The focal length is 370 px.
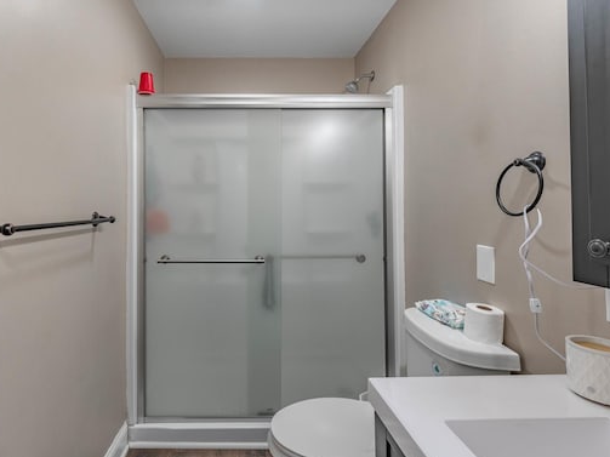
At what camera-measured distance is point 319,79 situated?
275cm

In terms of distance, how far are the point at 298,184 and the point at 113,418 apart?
4.84 feet

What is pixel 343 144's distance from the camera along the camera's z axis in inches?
81.3

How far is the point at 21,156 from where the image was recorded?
3.10 ft

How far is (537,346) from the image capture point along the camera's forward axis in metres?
1.11

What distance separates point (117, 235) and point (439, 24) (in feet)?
5.62

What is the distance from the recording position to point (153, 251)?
6.39 feet

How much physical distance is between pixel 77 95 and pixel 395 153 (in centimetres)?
152

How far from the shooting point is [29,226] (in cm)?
90

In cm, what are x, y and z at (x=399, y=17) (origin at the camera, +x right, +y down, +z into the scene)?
(49, -111, 201)

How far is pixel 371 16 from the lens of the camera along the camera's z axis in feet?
7.18

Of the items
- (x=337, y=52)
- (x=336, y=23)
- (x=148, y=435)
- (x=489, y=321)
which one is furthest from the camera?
(x=337, y=52)

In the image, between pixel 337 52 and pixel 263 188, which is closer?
pixel 263 188

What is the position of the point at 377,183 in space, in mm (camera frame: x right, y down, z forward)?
(394, -247, 2091)

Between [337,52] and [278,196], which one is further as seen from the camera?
[337,52]

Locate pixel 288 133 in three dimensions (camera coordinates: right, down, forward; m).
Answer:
(-0.10, -0.51, 2.02)

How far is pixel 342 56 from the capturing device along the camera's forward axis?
273 cm

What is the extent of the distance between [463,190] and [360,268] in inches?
30.4

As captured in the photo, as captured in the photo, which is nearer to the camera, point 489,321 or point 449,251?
point 489,321

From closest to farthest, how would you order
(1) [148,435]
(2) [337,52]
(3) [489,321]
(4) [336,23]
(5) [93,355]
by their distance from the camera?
1. (3) [489,321]
2. (5) [93,355]
3. (1) [148,435]
4. (4) [336,23]
5. (2) [337,52]

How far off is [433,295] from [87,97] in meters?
1.66

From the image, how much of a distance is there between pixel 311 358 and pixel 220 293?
617mm

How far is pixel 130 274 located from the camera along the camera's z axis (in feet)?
6.14
